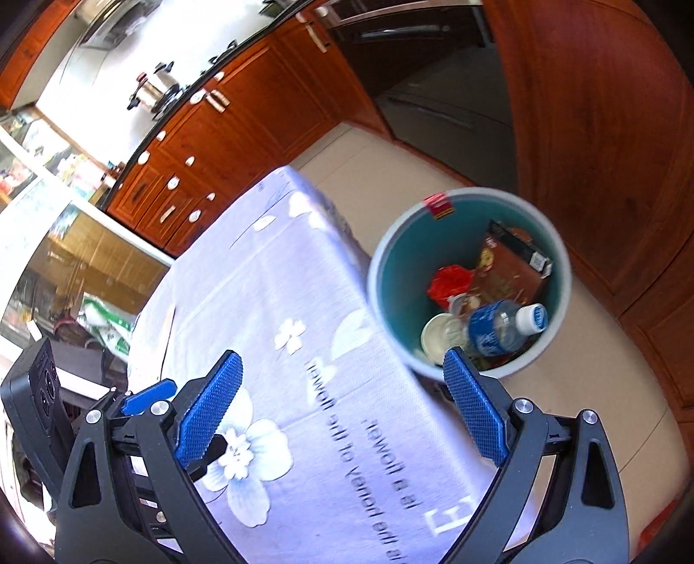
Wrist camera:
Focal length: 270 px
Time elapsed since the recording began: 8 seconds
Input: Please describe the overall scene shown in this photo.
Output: The photo shows a kitchen with reddish-brown wooden cabinets, a dark countertop and a light tiled floor. A table covered with a pale purple floral cloth stands beside an open container holding discarded items. Black gripper jaws with blue textured pads are visible in the foreground.
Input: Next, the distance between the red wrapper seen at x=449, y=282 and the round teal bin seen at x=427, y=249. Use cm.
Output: 8.4
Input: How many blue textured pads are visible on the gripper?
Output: There are two blue textured pads.
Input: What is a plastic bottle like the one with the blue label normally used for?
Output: Holding drinks
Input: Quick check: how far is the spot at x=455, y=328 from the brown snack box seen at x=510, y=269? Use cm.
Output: 11.2
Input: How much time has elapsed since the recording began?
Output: 8 seconds have elapsed since the recording began.
